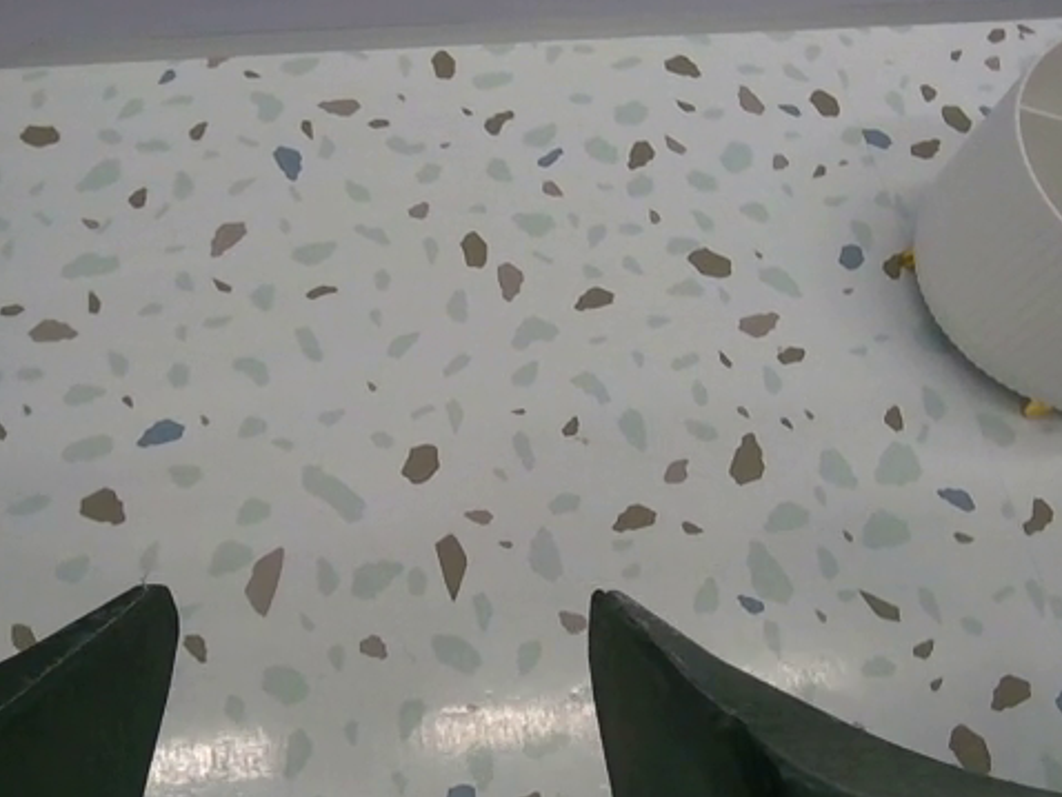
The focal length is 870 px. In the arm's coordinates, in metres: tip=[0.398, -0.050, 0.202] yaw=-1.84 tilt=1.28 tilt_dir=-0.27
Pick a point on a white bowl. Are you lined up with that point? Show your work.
White bowl: pixel (1036, 238)
Where the gripper would land, going straight down: (390, 749)
Offset right in the picture ≈ 0.241 m
Offset up in the picture ≈ 0.172 m
Picture right, in the arm's axes = (cos(yaw), sin(yaw)) = (cos(-1.84), sin(-1.84)) = (-0.266, -0.964)
Picture up, in the arm's axes = (-sin(yaw), cos(yaw)) = (0.964, -0.266)
Move = offset right × picture right + offset up × picture up = 0.241 × (-0.266, -0.964) + 0.172 × (0.964, -0.266) = (0.102, -0.278) m
New position = tip + move = (0.398, -0.050) + (0.102, -0.278) = (0.500, -0.328) m
Length of the move = √(0.102² + (-0.278)²) = 0.296 m
Lined up (within 0.02 m)? 0.296 ≥ 0.02, so no
